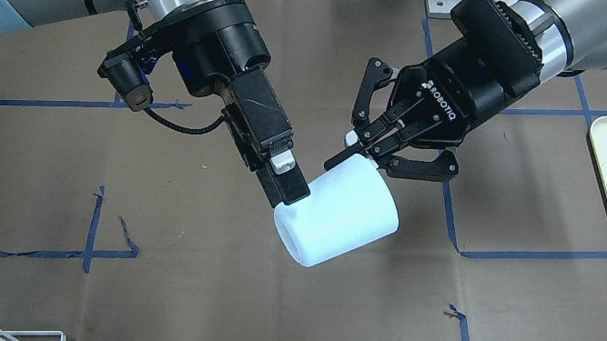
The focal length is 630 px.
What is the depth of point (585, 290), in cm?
84.7
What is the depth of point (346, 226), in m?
0.516
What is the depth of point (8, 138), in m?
0.921
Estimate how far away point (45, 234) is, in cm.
85.0
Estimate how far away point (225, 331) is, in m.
0.800
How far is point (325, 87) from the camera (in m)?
0.993
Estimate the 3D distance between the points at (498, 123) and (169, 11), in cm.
61.7
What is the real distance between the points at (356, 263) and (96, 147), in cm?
41.2
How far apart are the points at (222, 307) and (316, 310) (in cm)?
12.0
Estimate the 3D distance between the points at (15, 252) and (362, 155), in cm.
55.1
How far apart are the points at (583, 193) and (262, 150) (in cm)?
61.6
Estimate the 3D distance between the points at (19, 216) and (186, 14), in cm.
51.5
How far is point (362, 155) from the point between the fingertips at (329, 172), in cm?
3.4
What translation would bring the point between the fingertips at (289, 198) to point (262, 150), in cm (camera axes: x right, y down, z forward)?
-1.7, -4.0, -5.7
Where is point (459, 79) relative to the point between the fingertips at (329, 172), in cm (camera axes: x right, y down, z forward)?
10.8, -7.8, -1.7
